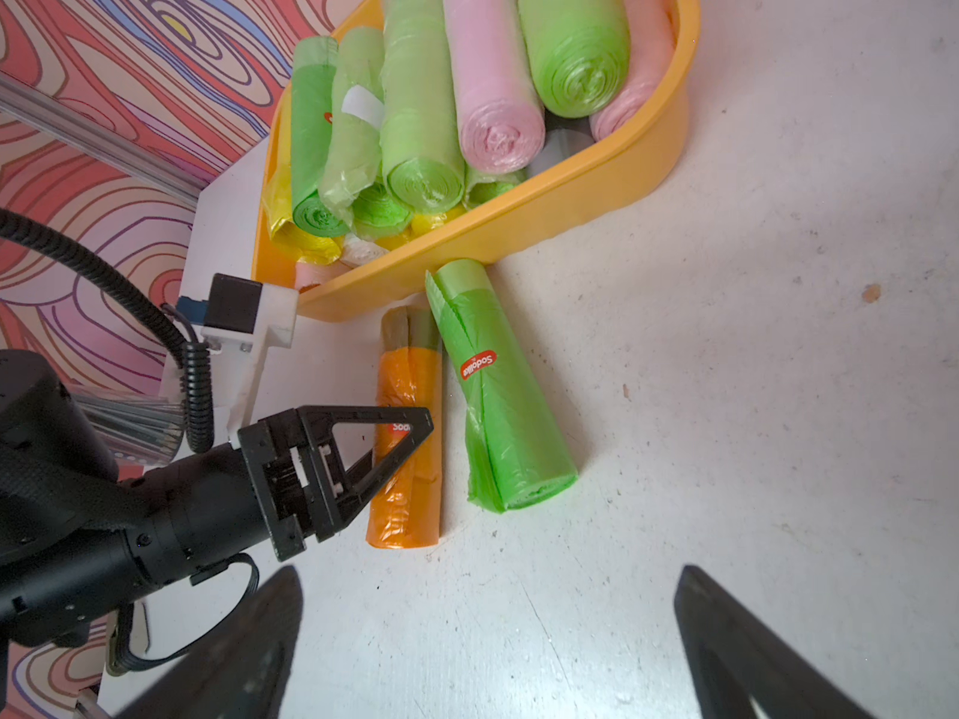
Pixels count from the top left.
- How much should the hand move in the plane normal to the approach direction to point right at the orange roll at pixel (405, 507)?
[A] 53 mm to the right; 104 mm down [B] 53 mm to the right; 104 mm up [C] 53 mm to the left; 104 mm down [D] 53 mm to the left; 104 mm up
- [C]
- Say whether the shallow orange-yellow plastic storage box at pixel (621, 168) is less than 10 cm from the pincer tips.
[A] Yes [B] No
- [B]
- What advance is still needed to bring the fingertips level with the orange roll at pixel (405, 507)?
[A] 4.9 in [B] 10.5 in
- [A]
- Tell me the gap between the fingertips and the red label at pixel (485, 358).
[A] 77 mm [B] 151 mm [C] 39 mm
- [B]
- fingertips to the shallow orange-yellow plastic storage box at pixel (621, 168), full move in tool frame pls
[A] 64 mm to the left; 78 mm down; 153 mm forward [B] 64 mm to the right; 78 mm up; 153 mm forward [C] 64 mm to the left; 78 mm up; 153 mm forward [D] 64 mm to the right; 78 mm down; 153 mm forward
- [B]
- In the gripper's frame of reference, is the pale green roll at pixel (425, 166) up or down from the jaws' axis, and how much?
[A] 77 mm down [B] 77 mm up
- [B]
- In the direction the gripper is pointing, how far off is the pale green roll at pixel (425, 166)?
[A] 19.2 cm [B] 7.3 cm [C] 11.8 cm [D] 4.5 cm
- [A]
